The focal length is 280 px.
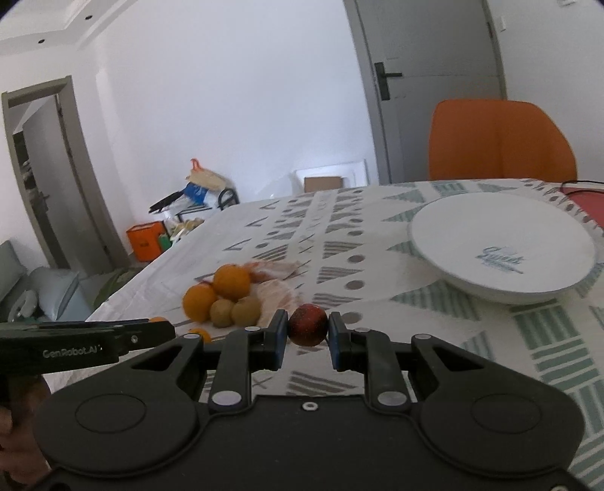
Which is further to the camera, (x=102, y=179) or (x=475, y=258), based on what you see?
(x=102, y=179)

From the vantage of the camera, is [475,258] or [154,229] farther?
[154,229]

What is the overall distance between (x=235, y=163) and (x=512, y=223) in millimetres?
1890

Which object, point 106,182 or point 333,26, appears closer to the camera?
point 333,26

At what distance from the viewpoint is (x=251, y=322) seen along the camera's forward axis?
248 millimetres

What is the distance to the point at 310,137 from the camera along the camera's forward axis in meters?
1.694

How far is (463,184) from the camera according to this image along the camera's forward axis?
0.456 m

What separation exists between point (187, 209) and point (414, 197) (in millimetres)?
1901

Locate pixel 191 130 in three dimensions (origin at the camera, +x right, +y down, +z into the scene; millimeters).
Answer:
(-891, -896, 1846)

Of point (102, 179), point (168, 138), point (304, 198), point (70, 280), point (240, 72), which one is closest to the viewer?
point (304, 198)

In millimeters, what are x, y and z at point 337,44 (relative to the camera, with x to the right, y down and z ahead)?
(161, -1228, 1349)

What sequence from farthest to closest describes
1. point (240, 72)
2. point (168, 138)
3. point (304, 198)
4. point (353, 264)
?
point (168, 138) > point (240, 72) > point (304, 198) > point (353, 264)

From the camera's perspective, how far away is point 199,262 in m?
0.397

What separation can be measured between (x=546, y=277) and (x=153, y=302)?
0.448 metres

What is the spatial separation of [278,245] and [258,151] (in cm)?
162.2

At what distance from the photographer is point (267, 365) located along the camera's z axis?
3.63 inches

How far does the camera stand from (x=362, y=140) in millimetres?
1621

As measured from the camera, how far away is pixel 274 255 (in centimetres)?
36.1

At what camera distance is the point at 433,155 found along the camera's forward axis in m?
0.640

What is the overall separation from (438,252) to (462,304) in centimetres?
6.4

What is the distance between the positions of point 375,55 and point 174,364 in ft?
5.797

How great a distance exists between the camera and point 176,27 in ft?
4.736

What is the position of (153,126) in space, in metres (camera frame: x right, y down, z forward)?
(-1.286, -1.010, 1.891)
